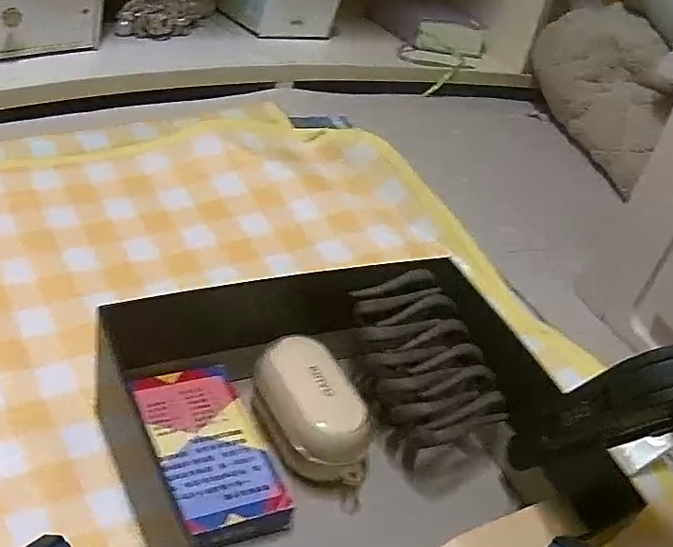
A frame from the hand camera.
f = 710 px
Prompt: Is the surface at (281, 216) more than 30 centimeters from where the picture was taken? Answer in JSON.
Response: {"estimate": true}

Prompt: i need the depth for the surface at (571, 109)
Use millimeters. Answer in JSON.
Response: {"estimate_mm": 779}

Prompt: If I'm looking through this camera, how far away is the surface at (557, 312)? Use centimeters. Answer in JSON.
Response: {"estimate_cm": 54.7}

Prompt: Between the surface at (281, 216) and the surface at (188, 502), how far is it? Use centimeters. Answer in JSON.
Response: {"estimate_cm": 24.1}

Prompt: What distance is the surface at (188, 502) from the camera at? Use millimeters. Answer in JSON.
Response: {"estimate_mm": 287}

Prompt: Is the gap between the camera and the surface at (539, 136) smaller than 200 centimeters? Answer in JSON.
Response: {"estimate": true}

